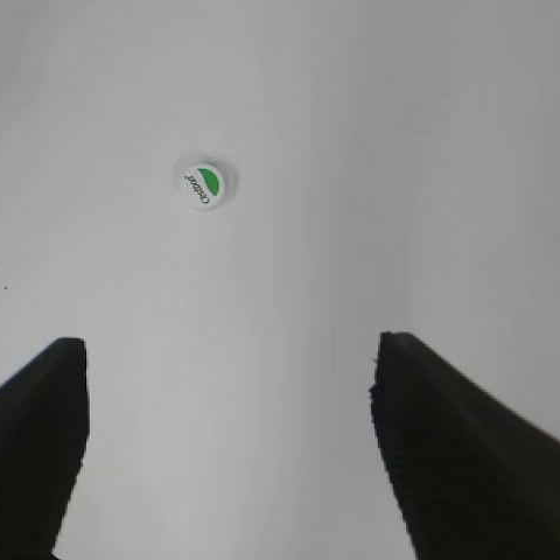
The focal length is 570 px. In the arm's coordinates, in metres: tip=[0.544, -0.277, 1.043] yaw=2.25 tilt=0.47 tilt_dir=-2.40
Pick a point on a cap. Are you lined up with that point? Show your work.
Cap: pixel (203, 182)
Going straight down, the gripper lands at: (237, 312)
Gap right in the image ≈ -0.021 m
Gap up in the image ≈ 0.085 m
Image right, in the arm's axes = (cos(yaw), sin(yaw)) = (cos(2.25), sin(2.25)) = (-0.628, 0.778)
Image up, in the arm's axes = (-sin(yaw), cos(yaw)) = (-0.778, -0.628)
Move = gap right × image right + gap up × image up = -0.021 × (-0.628, 0.778) + 0.085 × (-0.778, -0.628) = (-0.053, -0.070) m
New position = tip + move = (0.544, -0.277) + (-0.053, -0.070) = (0.491, -0.347) m
Length of the move = √((-0.053)² + (-0.070)²) = 0.088 m
Lined up (within 0.02 m)? 0.088 ≥ 0.02, so no
